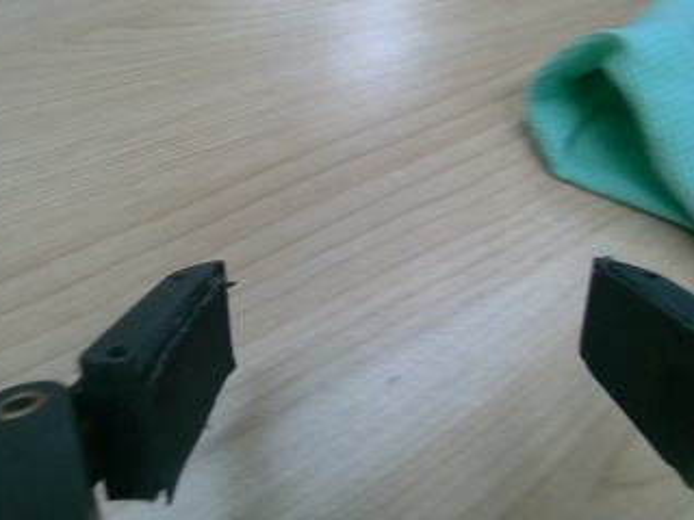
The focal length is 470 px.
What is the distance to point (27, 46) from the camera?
19.3 cm

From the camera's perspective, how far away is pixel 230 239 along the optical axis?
5.80 inches

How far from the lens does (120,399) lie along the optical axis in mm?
62

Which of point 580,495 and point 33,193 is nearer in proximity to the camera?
point 580,495

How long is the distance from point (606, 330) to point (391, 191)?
0.285ft

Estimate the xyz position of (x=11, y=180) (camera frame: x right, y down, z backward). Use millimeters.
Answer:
(-111, -26, -157)

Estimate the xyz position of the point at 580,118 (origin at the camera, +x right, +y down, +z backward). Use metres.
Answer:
(0.085, -0.052, -0.168)

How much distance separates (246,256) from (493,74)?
0.13 metres

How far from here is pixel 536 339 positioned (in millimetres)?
133

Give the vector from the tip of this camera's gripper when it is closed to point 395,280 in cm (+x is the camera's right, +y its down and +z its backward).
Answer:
(0.2, -0.1, -2.8)

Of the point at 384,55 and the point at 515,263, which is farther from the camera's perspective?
the point at 384,55

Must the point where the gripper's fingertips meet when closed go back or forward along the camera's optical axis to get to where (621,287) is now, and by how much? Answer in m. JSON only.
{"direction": "back", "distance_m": 0.031}

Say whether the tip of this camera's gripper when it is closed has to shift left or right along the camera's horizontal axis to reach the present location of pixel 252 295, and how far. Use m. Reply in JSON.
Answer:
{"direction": "left", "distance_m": 0.040}

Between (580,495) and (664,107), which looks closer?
(580,495)

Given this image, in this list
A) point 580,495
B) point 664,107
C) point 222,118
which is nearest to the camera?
point 580,495

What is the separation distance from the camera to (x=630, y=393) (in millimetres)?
82

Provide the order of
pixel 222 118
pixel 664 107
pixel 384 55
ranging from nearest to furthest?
pixel 664 107 < pixel 222 118 < pixel 384 55

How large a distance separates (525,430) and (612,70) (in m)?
0.11

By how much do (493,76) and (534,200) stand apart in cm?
6.4

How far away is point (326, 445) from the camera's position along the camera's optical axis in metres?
0.12

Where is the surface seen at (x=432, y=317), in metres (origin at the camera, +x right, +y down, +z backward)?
(0.025, 0.017, -0.135)

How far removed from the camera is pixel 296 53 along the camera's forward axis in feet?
0.64

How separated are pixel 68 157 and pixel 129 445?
0.440 feet

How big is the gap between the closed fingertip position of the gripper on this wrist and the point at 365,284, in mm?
28

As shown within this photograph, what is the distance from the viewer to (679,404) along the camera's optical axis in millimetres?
70

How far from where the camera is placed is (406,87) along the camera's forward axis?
7.31 inches
